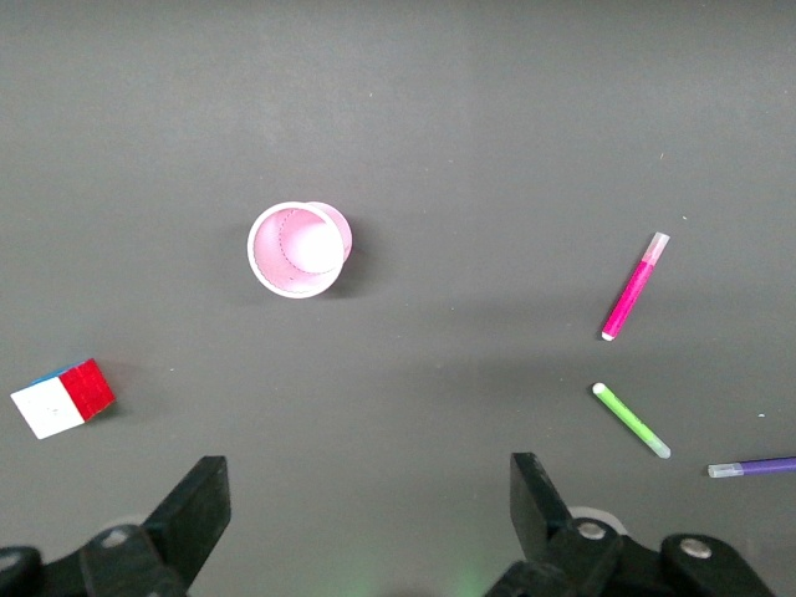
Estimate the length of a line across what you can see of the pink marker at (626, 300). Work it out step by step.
True size ≈ 13.3 cm
Endpoints: (605, 340), (663, 234)
Size in pixels = √((663 − 605)² + (340 − 234)²) = 121 px
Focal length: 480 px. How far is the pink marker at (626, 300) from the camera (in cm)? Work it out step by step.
Distance = focal length × true size / size in pixels = 480 × 13.3 / 121 = 52.8 cm
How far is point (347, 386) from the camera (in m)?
0.586
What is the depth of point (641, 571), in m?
0.099
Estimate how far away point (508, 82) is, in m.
0.501
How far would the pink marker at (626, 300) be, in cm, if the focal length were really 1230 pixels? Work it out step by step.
Distance = focal length × true size / size in pixels = 1230 × 13.3 / 121 = 135.2 cm
